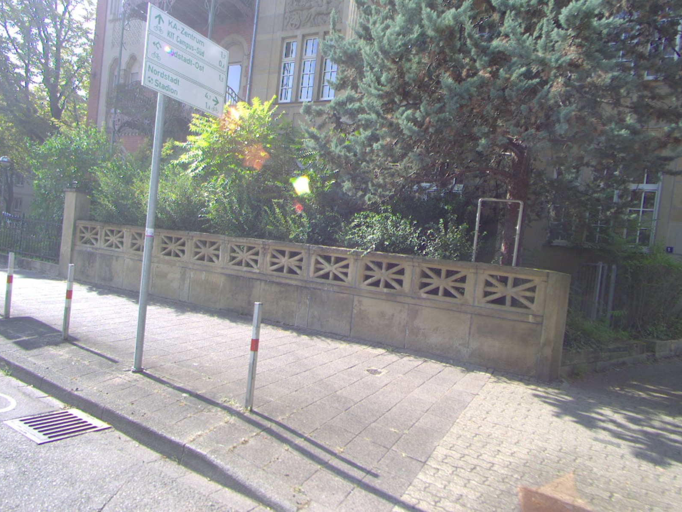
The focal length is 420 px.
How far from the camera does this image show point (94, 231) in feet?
32.1

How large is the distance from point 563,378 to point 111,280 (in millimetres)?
8999

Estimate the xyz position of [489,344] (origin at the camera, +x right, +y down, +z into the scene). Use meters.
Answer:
(2.08, 1.18, 5.83)

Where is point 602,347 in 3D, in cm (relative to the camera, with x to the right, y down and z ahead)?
(403, 135, 644)

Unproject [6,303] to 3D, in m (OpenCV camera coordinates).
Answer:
(-5.68, 0.78, 7.16)

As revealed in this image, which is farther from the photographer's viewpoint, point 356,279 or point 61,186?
point 61,186

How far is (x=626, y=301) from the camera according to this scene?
8.62m

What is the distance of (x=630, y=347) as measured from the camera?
7056mm

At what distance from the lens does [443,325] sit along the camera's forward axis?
241 inches

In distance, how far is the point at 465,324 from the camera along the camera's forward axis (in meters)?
5.99

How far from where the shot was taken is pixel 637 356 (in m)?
7.35

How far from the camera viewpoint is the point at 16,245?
41.6 ft

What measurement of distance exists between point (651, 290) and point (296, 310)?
23.3 feet

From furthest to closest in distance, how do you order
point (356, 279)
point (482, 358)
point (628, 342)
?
point (628, 342) → point (356, 279) → point (482, 358)

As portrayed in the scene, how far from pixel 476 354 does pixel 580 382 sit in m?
1.42

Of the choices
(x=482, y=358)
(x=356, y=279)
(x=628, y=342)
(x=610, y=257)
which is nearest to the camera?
(x=482, y=358)

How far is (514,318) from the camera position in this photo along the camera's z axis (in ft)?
18.8

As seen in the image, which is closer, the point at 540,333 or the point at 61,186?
the point at 540,333

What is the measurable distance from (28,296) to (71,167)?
496 cm

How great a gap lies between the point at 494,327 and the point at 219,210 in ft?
19.2

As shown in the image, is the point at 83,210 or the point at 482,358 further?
the point at 83,210

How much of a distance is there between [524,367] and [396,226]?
3122 millimetres

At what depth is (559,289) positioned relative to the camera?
544cm
